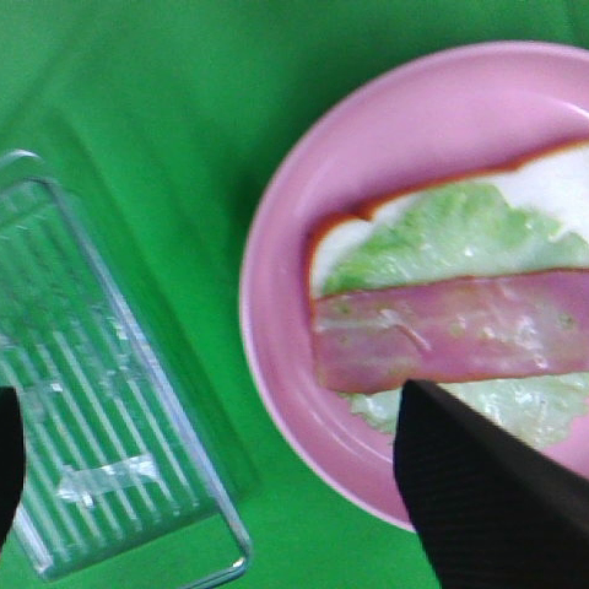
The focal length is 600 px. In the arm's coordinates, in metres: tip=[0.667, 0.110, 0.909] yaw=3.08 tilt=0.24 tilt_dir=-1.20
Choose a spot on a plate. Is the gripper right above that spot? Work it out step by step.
Plate: at (461, 109)
Spot straight below the gripper: (234, 293)
Gap right in the image ≈ 0.093 m
Gap up in the image ≈ 0.081 m
Image right, in the arm's axes = (cos(yaw), sin(yaw)) = (cos(3.08), sin(3.08)) = (-0.998, 0.062)
Image up, in the arm's axes = (-sin(yaw), cos(yaw)) = (-0.062, -0.998)
Move = gap right × image right + gap up × image up = 0.093 × (-0.998, 0.062) + 0.081 × (-0.062, -0.998) = (-0.098, -0.075) m
Target = tip + move = (0.667, 0.110) + (-0.098, -0.075) = (0.569, 0.035) m
Distance to move = √((-0.098)² + (-0.075)²) = 0.123 m
Lined up (within 0.02 m)? 0.123 ≥ 0.02, so no
